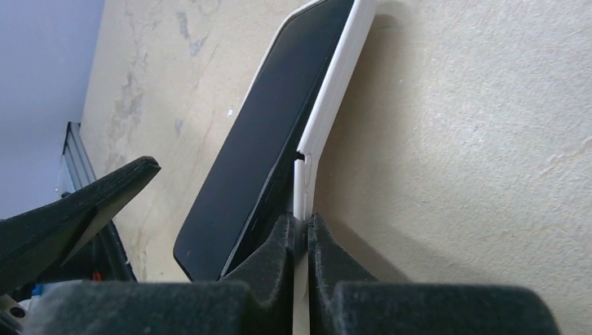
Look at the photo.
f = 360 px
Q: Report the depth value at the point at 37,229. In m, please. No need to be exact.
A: Looks like 0.12 m.
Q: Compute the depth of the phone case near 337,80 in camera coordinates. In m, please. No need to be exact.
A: I'd say 0.14 m.
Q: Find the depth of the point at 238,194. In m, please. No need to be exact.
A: The camera is 0.16 m from the point at 238,194.
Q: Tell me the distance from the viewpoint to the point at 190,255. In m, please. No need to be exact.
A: Close to 0.17 m.
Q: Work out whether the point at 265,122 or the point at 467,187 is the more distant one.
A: The point at 265,122 is the farther one.
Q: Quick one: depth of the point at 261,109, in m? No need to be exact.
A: It's about 0.18 m away.
